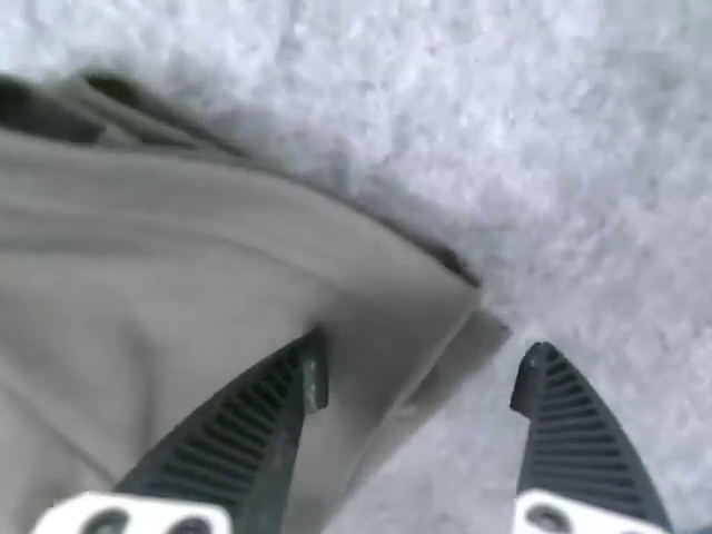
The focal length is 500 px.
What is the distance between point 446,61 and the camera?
0.113 meters

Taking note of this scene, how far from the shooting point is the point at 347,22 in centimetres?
10.8

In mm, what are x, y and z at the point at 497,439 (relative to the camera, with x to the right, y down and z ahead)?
(44, 53, 152)

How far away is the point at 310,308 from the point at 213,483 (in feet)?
0.180

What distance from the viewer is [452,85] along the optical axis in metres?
0.115

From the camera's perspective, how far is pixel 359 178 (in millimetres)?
120

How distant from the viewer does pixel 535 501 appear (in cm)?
7.5

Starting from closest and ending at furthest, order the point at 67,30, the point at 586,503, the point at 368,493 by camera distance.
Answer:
the point at 586,503
the point at 67,30
the point at 368,493

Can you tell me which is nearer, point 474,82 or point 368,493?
point 474,82

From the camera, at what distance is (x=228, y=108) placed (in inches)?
4.42

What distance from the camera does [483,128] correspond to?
0.119 meters

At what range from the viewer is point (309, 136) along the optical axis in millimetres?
116

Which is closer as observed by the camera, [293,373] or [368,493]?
[293,373]

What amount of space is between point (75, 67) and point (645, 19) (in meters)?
0.125

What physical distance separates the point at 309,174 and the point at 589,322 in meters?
0.087

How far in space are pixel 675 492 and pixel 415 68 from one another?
0.524ft

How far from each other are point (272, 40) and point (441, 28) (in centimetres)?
3.7

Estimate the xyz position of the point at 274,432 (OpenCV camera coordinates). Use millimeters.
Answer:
(-15, 33, 98)

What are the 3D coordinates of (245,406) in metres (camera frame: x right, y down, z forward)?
(-0.021, 0.029, 0.101)

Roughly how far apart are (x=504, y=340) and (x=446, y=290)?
0.084ft

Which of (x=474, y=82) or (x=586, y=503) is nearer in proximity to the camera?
(x=586, y=503)

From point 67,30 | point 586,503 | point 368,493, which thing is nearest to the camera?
point 586,503

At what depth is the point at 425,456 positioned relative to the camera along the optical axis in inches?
5.98
